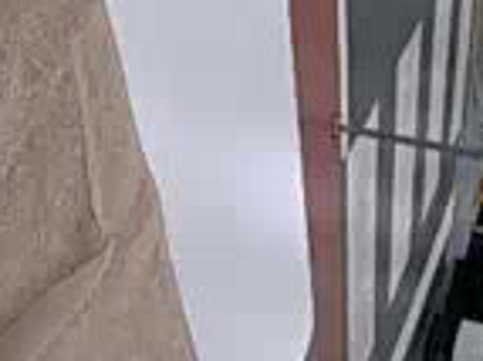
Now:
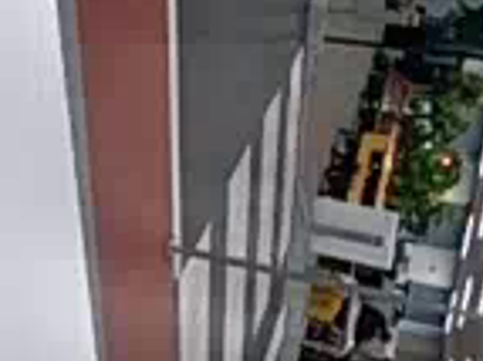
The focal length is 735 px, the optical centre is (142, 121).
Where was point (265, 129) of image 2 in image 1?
[437, 5]
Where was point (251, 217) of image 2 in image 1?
[421, 98]
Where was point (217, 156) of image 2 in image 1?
[387, 35]
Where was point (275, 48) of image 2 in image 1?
out of view
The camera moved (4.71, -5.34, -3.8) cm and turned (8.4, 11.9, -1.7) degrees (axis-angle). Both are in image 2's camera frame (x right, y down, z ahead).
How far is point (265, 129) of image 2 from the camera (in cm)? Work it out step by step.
In image 1: (437, 5)
Lens distortion: small
Without the rotation = (437, 5) rotated by (-8.4, -11.9, 1.7) degrees = (270, 124)
Parallax in x = 270 - 265 = 5 px, too small to triangulate
Depth ≈ 545.4 cm
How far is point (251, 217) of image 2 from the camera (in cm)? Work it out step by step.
In image 1: (421, 98)
Lens distortion: small
Without the rotation = (421, 98) rotated by (-8.4, -11.9, 1.7) degrees = (257, 211)
Parallax in x = 257 - 251 = 6 px, too small to triangulate
Depth ≈ 547.5 cm
